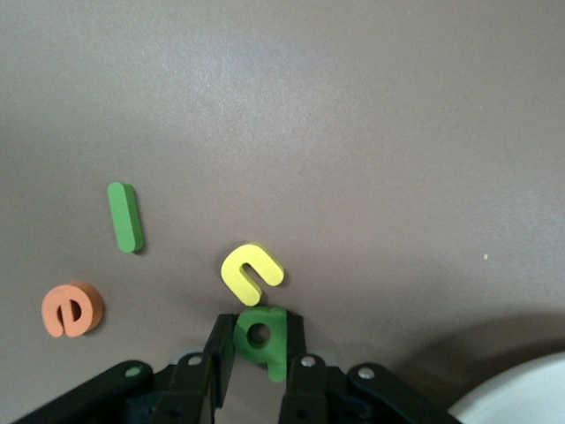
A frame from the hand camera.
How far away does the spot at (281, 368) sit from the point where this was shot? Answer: The depth is 152 mm.
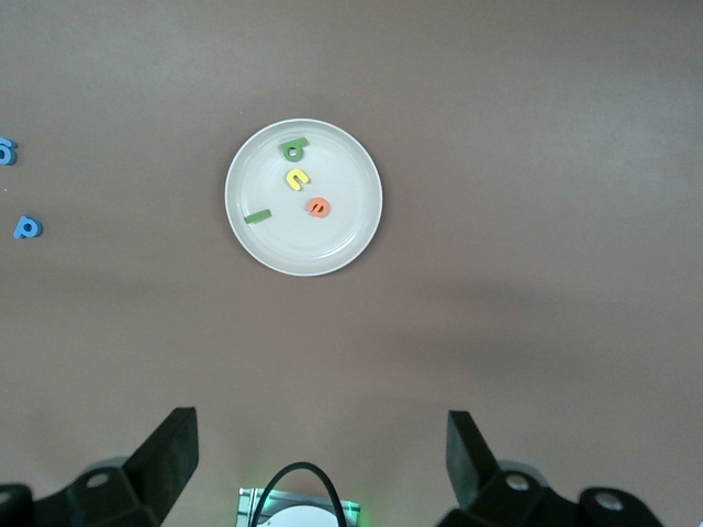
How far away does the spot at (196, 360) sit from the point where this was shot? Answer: The depth is 622 mm.
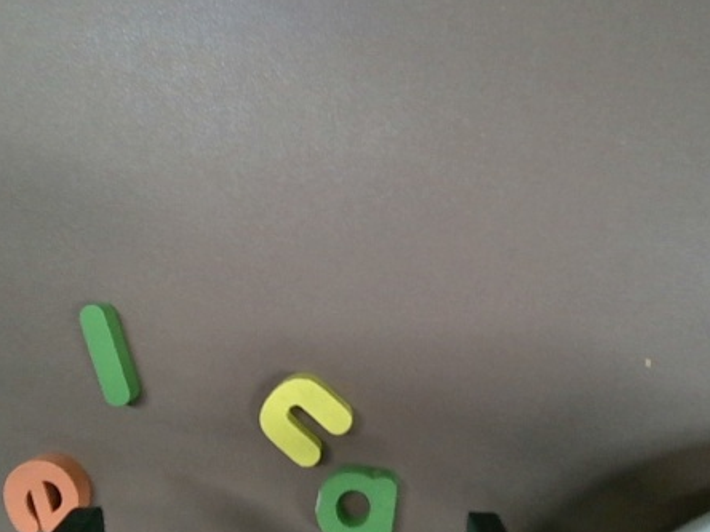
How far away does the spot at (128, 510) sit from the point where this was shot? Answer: The depth is 196 mm.
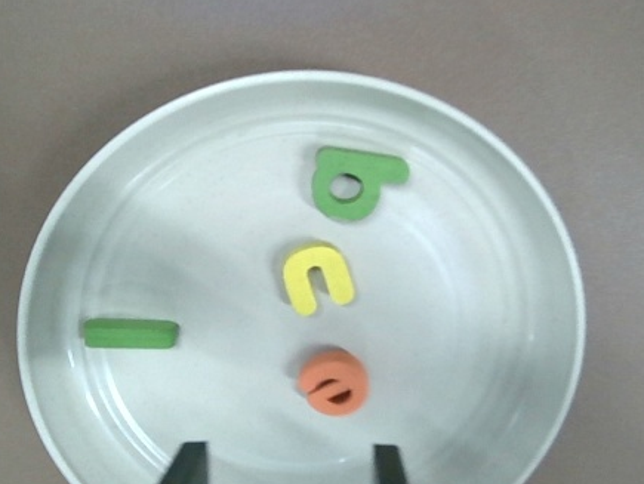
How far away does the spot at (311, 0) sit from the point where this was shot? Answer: The depth is 196 mm.
